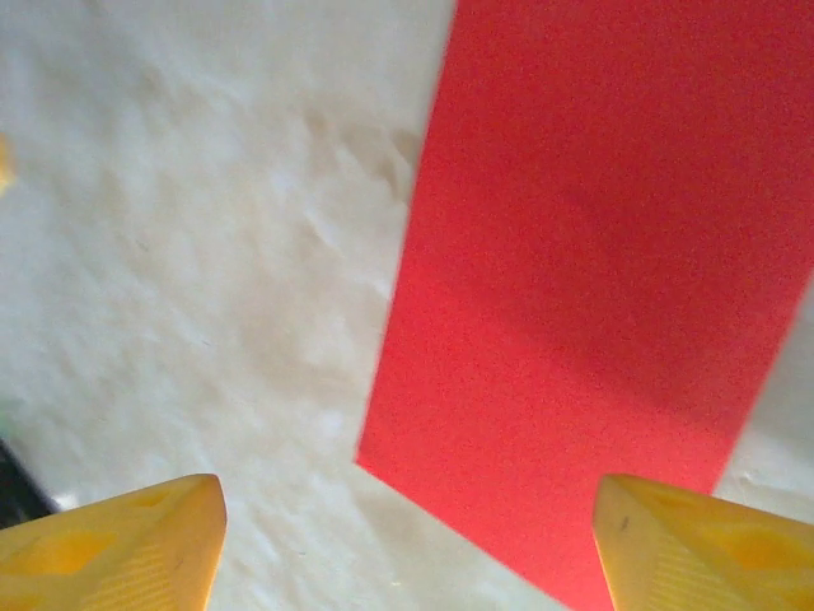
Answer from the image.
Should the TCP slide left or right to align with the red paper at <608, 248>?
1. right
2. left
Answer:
1.
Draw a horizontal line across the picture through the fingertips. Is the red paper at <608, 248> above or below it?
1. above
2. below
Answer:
1.
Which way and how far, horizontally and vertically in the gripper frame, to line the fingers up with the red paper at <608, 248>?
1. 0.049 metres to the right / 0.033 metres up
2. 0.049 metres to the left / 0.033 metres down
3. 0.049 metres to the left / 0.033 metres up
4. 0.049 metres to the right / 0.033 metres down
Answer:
1.
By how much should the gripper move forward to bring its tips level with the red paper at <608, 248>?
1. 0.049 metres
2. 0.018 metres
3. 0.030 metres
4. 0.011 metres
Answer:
1.
